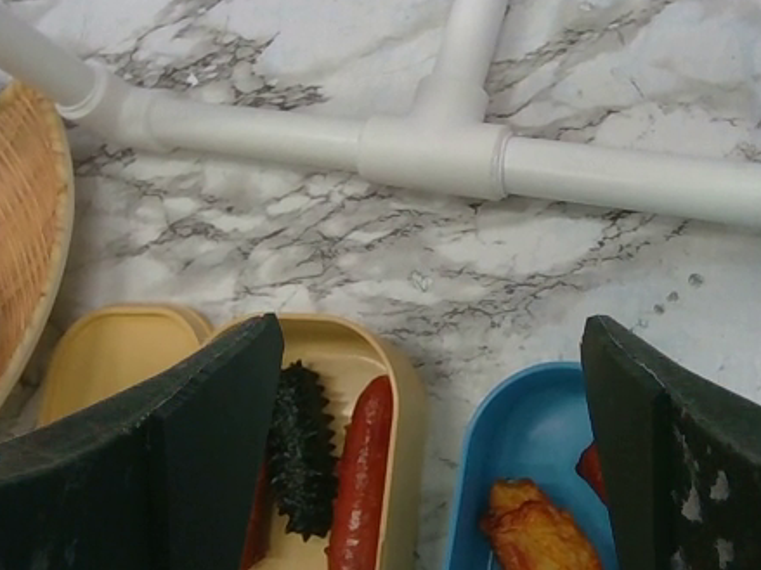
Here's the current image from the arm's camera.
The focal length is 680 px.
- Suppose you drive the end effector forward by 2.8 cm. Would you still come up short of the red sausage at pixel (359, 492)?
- No
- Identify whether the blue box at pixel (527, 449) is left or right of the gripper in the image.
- Right
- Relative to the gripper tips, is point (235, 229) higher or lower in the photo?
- Higher
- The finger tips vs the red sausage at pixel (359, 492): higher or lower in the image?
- Higher
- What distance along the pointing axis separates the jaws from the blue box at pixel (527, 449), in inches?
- About 1.3 in
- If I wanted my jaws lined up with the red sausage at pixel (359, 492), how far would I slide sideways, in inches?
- 1.2 in left
